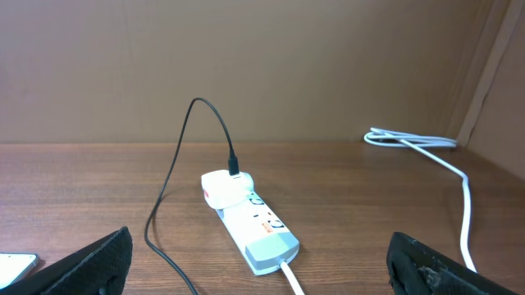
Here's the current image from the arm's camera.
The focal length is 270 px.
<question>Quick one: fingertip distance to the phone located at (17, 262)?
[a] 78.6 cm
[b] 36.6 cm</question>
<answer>b</answer>
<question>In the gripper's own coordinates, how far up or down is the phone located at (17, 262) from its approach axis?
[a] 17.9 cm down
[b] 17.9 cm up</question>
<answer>a</answer>
